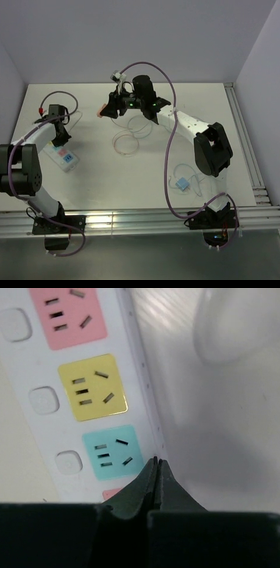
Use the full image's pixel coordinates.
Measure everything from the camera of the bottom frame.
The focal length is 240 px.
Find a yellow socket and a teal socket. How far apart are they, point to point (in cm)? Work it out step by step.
Yellow socket: at (92, 395), depth ≈ 14.0 cm
Teal socket: at (111, 453), depth ≈ 15.3 cm
Offset in the image plane ≈ 3.6 cm
Depth offset = 15.3 − 14.0 = 1.3 cm
Total distance = √(offset in the image plane² + depth offset²) = √(3.6² + 1.3²) = 3.8 cm
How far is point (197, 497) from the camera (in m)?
0.196
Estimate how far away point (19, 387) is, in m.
0.141
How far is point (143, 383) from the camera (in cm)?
14.1
